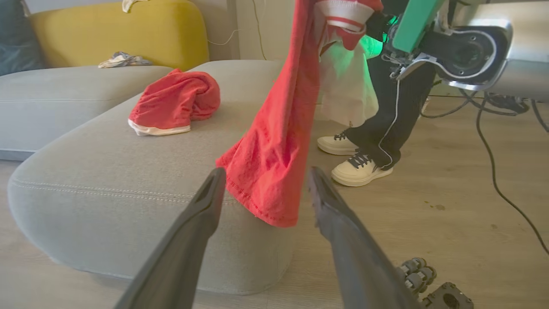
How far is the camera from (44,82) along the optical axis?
840 mm

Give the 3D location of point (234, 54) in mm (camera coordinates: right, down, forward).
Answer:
(-261, -640, 1424)

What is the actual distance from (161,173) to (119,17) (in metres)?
1.199

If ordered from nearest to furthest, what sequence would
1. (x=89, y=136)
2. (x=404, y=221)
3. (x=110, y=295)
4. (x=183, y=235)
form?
(x=183, y=235), (x=89, y=136), (x=110, y=295), (x=404, y=221)

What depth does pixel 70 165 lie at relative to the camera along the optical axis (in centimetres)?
36.7

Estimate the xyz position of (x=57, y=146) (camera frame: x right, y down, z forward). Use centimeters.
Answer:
(-43.7, -0.5, 41.2)

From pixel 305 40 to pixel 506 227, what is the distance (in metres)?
0.935

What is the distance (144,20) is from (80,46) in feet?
1.396

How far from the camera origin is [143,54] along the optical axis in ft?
3.719

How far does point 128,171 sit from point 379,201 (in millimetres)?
772

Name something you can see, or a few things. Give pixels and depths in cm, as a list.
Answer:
- hanging garment [274,142]: 26.2 cm

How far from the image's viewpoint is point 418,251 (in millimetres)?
603

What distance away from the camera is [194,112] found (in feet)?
1.473

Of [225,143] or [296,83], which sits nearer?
[296,83]

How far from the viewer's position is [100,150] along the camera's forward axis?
0.389 meters

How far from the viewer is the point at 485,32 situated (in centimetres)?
15.8

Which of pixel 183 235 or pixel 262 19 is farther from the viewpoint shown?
pixel 262 19

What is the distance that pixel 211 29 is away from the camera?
4.284 ft
